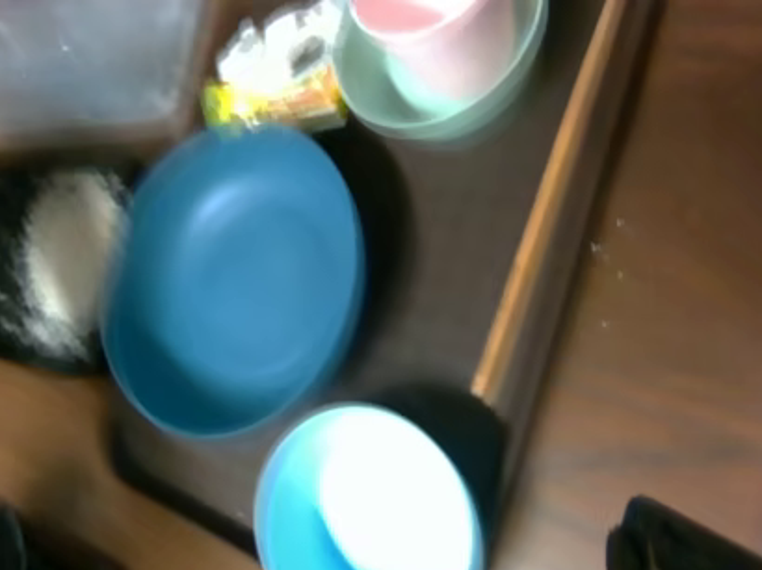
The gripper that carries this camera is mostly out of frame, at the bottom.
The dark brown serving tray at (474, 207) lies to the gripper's right.
